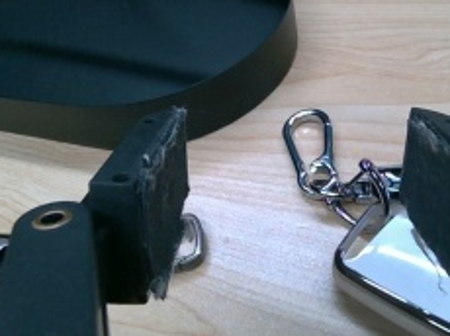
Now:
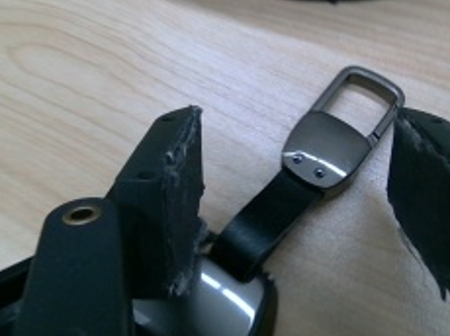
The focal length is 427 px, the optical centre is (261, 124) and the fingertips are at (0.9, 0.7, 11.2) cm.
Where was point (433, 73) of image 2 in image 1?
[224, 190]
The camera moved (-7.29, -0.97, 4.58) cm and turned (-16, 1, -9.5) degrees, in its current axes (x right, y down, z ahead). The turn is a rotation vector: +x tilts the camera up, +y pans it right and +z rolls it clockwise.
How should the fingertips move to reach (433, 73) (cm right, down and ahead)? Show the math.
Match in image 1: (224, 190)
Lens distortion: small
Without the rotation = (224, 190) rotated by (16, -1, 9.5) degrees = (216, 63)
Shift in x = 216 - 433 = -217 px
Pixels from centre = 216 - 261 = -45 px
Depth = (focal length * move right - pixels from centre * move ahead) / shift = (427 * (-7.29) - (-45) * 4.58) / (-217) = (-3112.83 - (-206.1)) / (-217) = -2906.73 / (-217) = 13.4 cm
Right of the camera = (x - centre x) * depth / focal length = (433 - 261) * 13.4 / 427 = 5.4 cm
Down from the camera = (y - centre y) * depth / focal length = (73 - 124) * 13.4 / 427 = -1.6 cm
From the fingertips = (right, down, depth) - fingertips = (5.4, -1.6, 13.4) - (0.9, 0.7, 11.2) = (4.5, -2.3, 2.2) cm
Would closing now pinch that exact spot? no
